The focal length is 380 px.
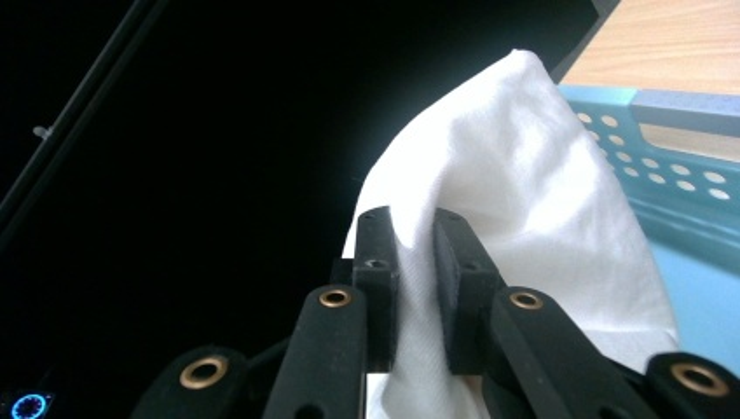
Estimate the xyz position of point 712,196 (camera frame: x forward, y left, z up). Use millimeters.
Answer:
(199, -182, 7)

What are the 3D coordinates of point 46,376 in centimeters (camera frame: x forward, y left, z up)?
(80.9, 69.4, -35.8)

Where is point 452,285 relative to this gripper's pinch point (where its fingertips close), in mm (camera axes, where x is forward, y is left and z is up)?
(-34, -8, -9)

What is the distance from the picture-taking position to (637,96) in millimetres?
190

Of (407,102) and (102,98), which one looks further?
(407,102)

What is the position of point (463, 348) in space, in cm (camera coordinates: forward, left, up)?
(7.8, -1.9, -2.9)

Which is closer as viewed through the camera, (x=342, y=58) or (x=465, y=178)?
(x=465, y=178)

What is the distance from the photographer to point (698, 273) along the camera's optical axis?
20.9 cm

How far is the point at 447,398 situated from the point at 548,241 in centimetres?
6.4

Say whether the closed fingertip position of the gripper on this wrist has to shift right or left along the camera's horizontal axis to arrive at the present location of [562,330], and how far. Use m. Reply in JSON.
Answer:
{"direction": "right", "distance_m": 0.022}

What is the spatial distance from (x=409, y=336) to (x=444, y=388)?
0.043ft

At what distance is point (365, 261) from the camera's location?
7.9cm

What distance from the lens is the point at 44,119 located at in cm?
62.0

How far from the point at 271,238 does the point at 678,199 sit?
2.520ft

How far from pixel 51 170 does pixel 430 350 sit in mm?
792

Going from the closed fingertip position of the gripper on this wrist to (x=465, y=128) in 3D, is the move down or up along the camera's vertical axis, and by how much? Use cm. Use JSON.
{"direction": "up", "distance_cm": 3.3}

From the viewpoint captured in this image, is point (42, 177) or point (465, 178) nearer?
point (465, 178)

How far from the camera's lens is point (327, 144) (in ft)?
2.725

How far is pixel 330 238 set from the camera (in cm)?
92.9

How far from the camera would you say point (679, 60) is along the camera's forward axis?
10.81 inches

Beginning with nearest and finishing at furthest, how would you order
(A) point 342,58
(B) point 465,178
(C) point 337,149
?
(B) point 465,178 < (A) point 342,58 < (C) point 337,149

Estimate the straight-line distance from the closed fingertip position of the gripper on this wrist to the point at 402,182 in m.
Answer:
0.015

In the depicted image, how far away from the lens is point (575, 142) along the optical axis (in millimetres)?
146

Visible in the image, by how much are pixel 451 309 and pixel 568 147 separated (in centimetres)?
9.9

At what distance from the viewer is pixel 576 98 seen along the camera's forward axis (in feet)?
0.716

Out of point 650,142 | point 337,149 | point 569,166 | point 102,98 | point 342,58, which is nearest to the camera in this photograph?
point 569,166

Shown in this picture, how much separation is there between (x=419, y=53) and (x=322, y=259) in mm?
533
